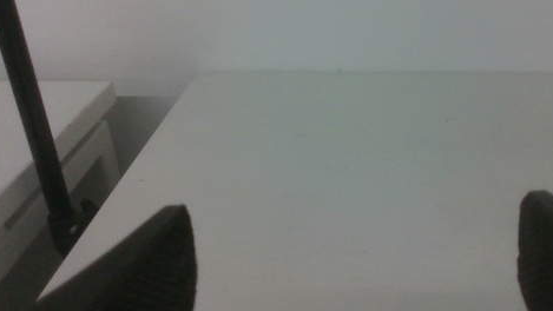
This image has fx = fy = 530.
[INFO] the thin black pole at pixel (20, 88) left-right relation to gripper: left
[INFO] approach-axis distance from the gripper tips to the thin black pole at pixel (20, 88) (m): 0.290
